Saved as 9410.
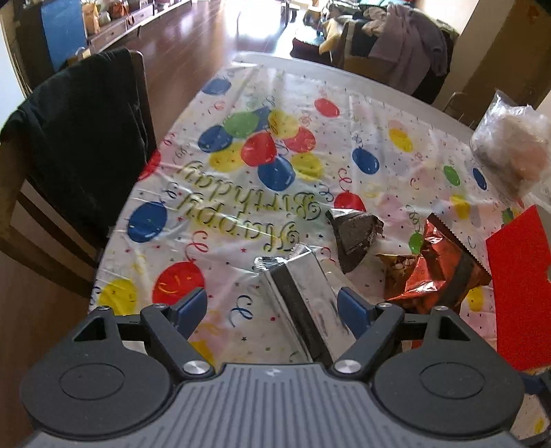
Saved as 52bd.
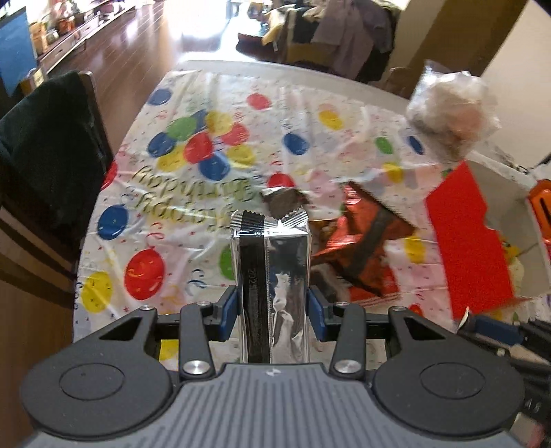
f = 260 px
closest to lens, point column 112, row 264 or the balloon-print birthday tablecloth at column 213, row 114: Point column 112, row 264
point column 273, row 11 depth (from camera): 176.2 centimetres
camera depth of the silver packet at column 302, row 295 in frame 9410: 19.5 centimetres
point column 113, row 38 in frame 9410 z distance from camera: 151.6 centimetres
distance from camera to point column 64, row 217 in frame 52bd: 41.8 centimetres
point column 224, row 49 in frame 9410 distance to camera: 202.0 centimetres
